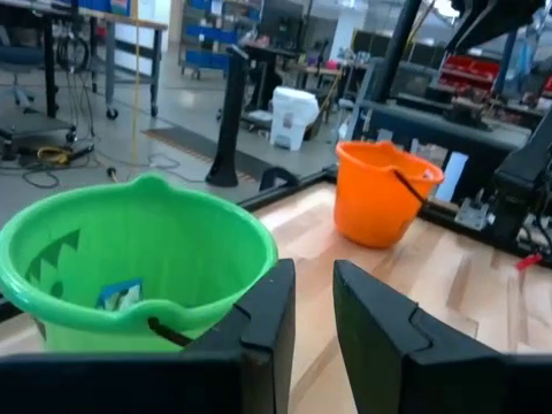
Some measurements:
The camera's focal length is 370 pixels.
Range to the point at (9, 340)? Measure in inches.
12.0
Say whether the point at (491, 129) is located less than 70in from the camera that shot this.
Yes.
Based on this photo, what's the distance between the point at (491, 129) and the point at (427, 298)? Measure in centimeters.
94.7
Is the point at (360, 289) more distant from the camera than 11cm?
No.
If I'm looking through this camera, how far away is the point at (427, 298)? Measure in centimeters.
47.2
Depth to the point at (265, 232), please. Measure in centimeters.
26.6
